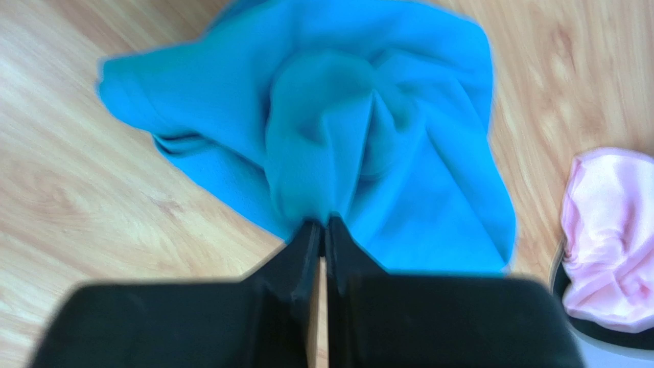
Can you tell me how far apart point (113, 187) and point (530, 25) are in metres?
0.364

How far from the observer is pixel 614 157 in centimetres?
38.6

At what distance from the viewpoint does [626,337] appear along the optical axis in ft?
1.537

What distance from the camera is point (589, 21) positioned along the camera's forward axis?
31.0 cm

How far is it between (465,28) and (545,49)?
115 mm

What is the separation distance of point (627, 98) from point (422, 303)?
487 mm

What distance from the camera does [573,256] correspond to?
16.59 inches

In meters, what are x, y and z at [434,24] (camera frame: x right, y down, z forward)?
(0.082, -0.116, 0.240)

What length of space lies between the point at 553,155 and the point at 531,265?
0.519ft

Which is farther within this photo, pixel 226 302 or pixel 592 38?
pixel 592 38

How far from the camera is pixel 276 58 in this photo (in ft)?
0.643

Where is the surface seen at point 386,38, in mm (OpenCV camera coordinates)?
(45, -103, 234)

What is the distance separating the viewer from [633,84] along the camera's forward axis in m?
0.364

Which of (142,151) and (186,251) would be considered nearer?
(142,151)

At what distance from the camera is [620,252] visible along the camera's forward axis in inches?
15.70

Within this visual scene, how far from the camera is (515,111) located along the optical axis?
12.68 inches

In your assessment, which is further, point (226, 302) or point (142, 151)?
point (142, 151)
